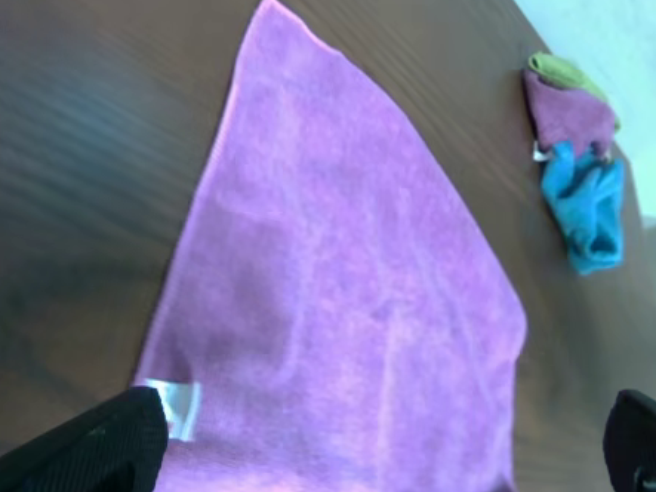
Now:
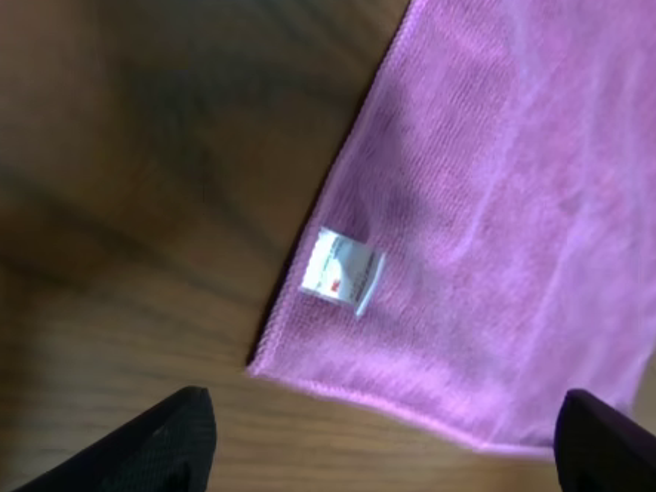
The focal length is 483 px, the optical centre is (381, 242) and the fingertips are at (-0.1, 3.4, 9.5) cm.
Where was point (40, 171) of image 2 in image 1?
out of view
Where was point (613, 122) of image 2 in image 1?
[398, 242]
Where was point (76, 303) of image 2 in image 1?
out of view
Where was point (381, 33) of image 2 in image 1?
[172, 219]
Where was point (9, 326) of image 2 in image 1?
out of view
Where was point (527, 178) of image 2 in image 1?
[334, 301]
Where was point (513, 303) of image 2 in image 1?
[353, 407]
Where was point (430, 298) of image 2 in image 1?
[263, 418]
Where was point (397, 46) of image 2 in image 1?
[189, 226]
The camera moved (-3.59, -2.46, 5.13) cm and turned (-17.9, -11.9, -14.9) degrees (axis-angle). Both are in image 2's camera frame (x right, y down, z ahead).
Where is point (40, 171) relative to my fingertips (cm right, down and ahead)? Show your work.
In image 1: out of view, so can't triangulate
Depth by eye ~ 11.4 cm
Right of the camera ~ -8.2 cm
Down from the camera ~ -1.7 cm
Offset = (right, down, depth) - fingertips = (-8.2, -1.7, 11.4) - (-0.1, 3.4, 9.5) = (-8.1, -5.1, 1.9) cm
Would closing now pinch that exact spot? no
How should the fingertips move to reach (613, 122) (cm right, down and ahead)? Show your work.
In image 1: (398, 242)
Lens distortion: small
Without the rotation = (398, 242) rotated by (17.9, 11.9, 14.9) degrees = (524, 104)
Disparity in x = 524 - 613 = -89 px
Pixels from centre = 524 - 381 = 143 px
Depth = (focal length * move right - pixels from centre * move ahead) / disparity = (483 * (-3.59) - 143 * 5.13) / (-89) = (-1733.97 - 733.59) / (-89) = -2467.56 / (-89) = 27.7 cm
Right of the camera = (x - centre x) * depth / focal length = (613 - 381) * 27.7 / 483 = 13.3 cm
Down from the camera = (y - centre y) * depth / focal length = (122 - 242) * 27.7 / 483 = -6.9 cm
Offset = (right, down, depth) - fingertips = (13.3, -6.9, 27.7) - (-0.1, 3.4, 9.5) = (13.4, -10.3, 18.2) cm
Would closing now pinch that exact spot? no
